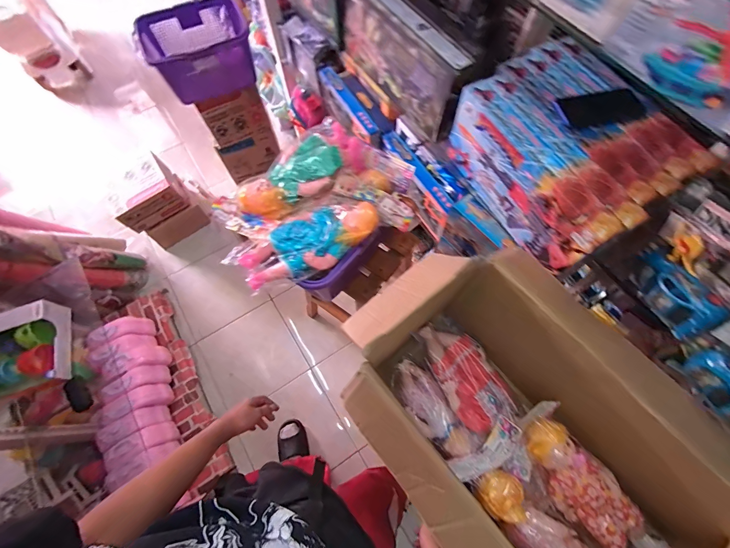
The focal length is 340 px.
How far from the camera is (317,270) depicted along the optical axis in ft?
2.350

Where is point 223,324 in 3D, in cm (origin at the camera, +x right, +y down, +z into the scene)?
(-66.0, 23.8, 156.6)

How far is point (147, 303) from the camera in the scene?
149.9 cm

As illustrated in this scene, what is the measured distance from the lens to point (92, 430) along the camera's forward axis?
3.899 feet

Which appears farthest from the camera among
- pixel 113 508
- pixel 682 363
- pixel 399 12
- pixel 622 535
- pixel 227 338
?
pixel 227 338

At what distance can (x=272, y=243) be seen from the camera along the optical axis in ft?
2.317

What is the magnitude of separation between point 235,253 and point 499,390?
26.00 inches

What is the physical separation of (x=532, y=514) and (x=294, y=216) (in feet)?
2.538

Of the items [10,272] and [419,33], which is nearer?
[419,33]

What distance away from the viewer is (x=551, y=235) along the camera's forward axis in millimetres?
660

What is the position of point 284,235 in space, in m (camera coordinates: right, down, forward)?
(-0.172, -0.083, 0.714)

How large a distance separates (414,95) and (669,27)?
1.792 feet

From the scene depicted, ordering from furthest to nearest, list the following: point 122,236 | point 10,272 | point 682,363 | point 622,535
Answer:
point 122,236 → point 10,272 → point 622,535 → point 682,363

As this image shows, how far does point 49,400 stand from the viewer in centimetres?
131.8

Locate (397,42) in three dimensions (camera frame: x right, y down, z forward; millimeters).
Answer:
(75, -542, 786)

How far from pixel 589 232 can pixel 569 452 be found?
43.1cm

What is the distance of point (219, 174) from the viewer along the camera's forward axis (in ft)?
5.966

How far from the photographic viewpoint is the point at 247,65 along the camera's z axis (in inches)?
51.47

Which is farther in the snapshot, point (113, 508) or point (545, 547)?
point (545, 547)

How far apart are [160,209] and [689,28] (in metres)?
1.748

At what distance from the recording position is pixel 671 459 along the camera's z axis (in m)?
0.566

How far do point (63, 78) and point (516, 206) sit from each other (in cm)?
273.0
